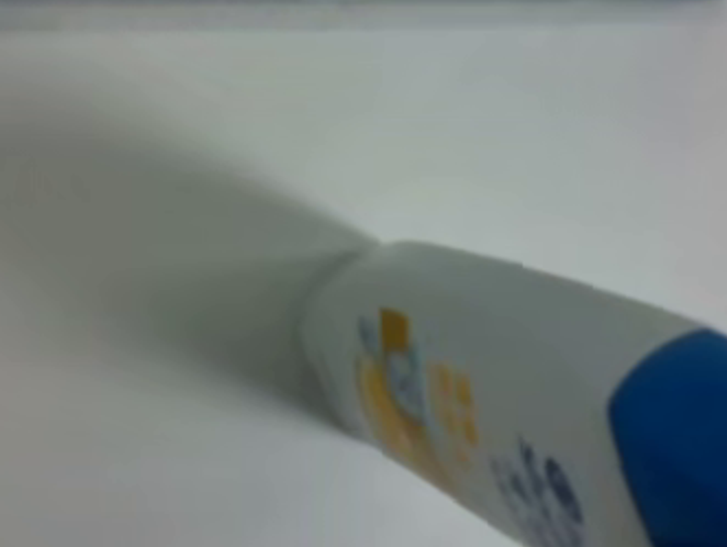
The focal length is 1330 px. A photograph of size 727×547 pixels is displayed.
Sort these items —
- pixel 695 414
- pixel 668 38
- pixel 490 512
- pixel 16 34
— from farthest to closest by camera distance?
pixel 668 38 → pixel 16 34 → pixel 490 512 → pixel 695 414

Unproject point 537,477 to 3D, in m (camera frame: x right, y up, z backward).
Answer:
(0.026, -0.030, -0.197)

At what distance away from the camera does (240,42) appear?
280 millimetres

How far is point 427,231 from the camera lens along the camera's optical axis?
299mm

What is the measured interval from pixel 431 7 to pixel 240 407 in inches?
3.81

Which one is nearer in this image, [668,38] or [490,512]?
[490,512]

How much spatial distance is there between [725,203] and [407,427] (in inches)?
4.90

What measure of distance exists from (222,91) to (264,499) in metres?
0.089

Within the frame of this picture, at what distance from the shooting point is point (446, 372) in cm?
21.9

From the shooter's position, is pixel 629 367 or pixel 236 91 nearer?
pixel 629 367

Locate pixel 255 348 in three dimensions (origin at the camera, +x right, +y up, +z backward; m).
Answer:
(-0.023, -0.016, -0.287)

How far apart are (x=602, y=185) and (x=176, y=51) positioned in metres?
0.105

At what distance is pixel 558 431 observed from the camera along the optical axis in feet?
0.616

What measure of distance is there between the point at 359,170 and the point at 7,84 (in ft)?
0.247

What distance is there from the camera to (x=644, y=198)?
31.8 centimetres

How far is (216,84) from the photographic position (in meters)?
0.279

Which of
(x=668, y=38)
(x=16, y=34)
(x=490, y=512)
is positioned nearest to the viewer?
(x=490, y=512)

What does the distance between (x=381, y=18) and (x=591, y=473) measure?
139 mm

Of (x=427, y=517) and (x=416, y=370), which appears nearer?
(x=416, y=370)

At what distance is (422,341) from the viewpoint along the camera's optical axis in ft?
0.744

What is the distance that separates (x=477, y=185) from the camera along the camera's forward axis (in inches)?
11.90

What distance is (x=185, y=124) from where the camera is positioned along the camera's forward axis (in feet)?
0.910

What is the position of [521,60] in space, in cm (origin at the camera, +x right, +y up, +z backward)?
(3.6, 4.8, -30.3)
